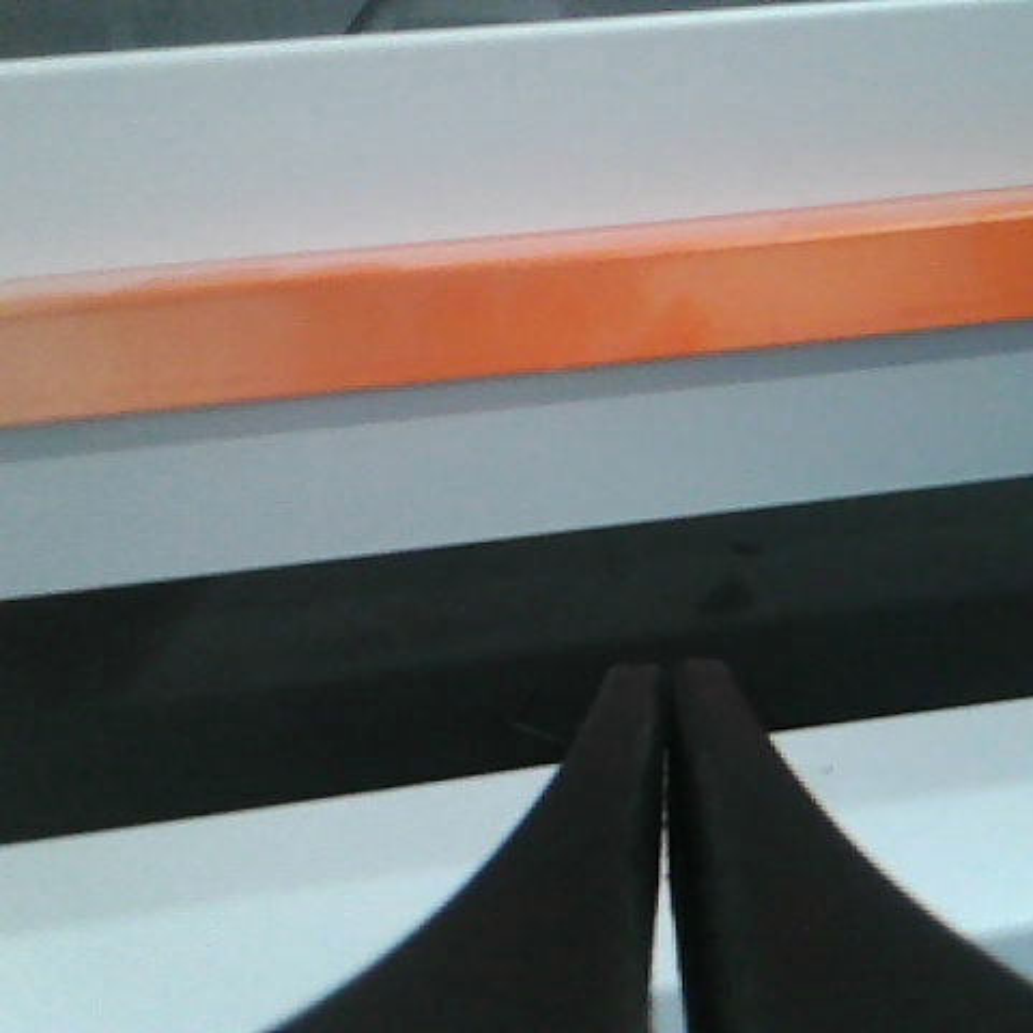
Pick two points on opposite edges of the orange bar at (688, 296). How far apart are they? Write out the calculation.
True span ≈ 2.6 cm
Opposite edges: (681, 223), (695, 356)
Apparent span = √((695 − 681)² + (356 − 223)²) = 134 px
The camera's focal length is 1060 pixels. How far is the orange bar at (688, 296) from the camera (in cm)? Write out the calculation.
Distance from the camera = focal length × true span ÷ apparent span = 1060 × 2.6 ÷ 134 = 20.6 cm
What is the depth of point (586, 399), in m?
0.220
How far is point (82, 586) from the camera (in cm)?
22.0
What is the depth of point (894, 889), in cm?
7.5
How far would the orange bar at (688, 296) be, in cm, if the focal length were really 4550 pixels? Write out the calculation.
Distance from the camera = focal length × true span ÷ apparent span = 4550 × 2.6 ÷ 134 = 88.3 cm
